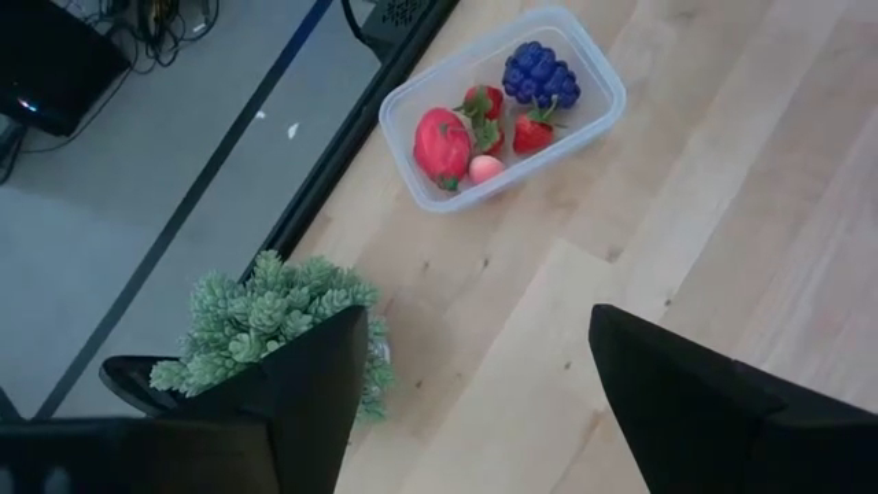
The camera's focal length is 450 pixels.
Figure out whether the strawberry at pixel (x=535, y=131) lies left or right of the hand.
right
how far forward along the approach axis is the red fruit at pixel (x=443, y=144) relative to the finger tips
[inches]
10.3
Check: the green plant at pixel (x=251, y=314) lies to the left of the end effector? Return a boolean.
true
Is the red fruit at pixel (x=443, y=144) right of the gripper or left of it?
left
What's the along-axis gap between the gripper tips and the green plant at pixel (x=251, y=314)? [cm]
13.5
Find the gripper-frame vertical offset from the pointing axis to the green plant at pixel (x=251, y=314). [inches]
down 2.7
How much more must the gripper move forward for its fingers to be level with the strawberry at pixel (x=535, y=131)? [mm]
263
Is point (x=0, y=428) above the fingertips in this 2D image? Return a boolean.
false
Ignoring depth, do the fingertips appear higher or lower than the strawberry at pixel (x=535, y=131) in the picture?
lower
